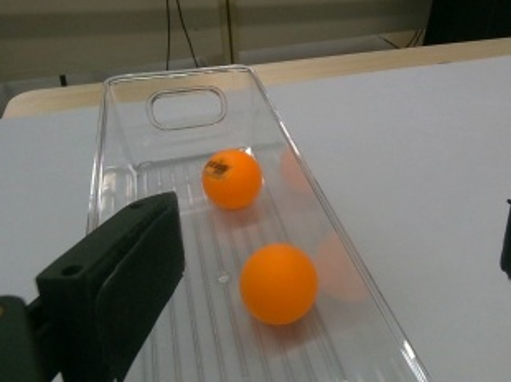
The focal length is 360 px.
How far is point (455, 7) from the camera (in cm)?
127.2
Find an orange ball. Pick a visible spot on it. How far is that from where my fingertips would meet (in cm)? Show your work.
Where the fingertips would meet: at (337, 208), depth: about 11.4 cm
Orange ball: at (279, 282), depth: about 17.5 cm
Ahead = object depth - fingertip depth = 17.5 - 11.4 = 6.1 cm
Right of the fingertips: about -2.3 cm
Down from the fingertips: about 4.0 cm
Distance = sqrt(ahead^2 + right^2 + down^2) = sqrt(6.1^2 + (-2.3)^2 + 4.0^2) = 7.6 cm
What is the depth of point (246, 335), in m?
0.191
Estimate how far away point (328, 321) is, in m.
0.198
